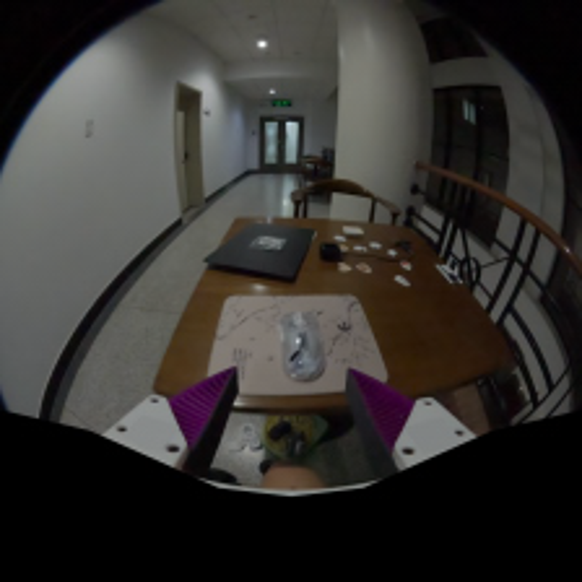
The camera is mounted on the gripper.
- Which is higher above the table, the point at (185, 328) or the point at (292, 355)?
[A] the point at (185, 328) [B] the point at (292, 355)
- [B] the point at (292, 355)
